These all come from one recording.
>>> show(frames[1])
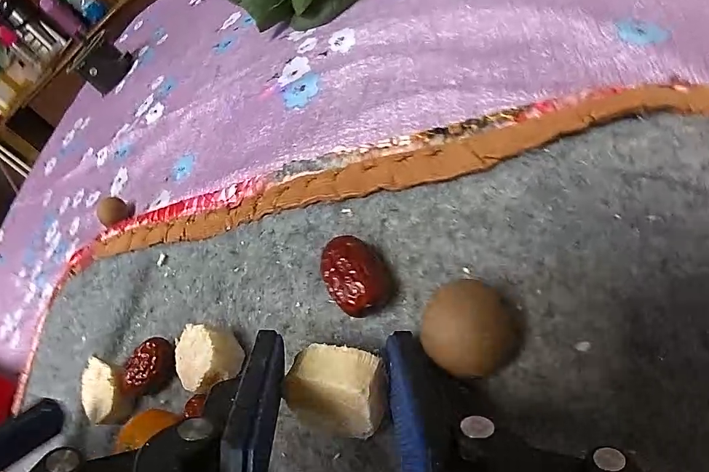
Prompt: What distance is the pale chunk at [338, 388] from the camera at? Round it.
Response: about 10 cm

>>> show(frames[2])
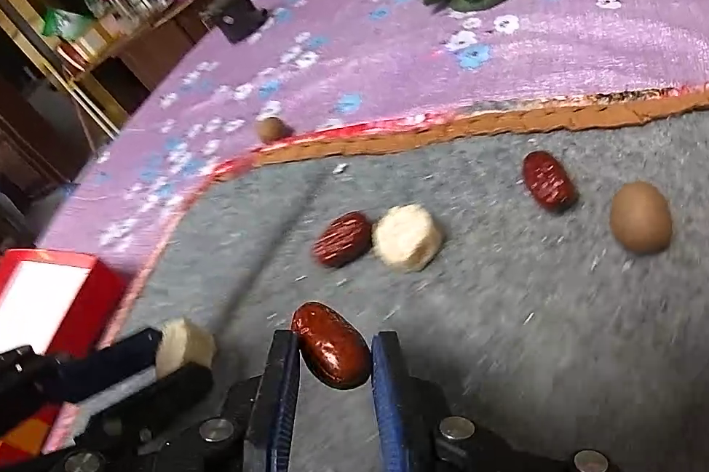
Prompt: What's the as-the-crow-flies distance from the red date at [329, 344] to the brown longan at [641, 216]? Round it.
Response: about 11 cm

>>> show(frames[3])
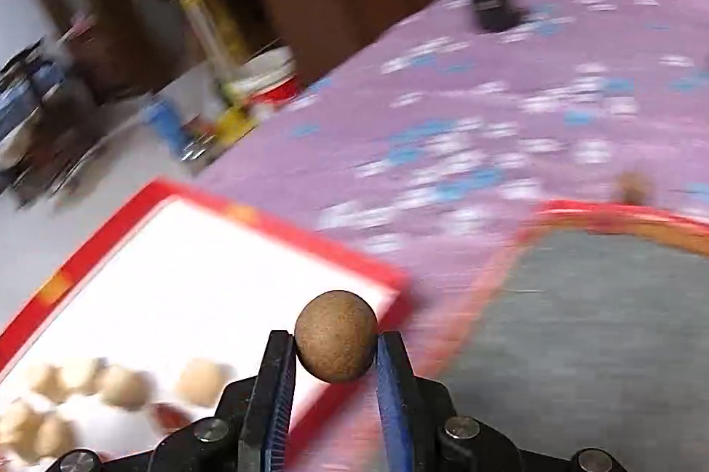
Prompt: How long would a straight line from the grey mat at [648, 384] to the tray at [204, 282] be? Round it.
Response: about 27 cm

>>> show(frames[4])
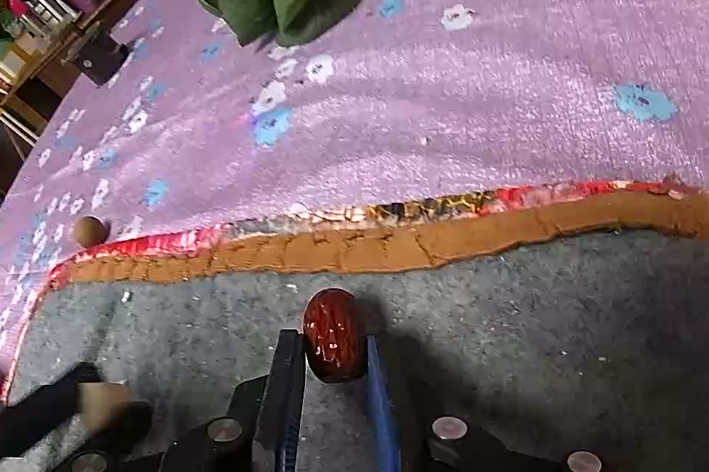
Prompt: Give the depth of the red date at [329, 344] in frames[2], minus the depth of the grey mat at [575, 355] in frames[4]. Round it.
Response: 2 cm

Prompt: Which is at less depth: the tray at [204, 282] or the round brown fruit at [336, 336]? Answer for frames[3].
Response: the round brown fruit

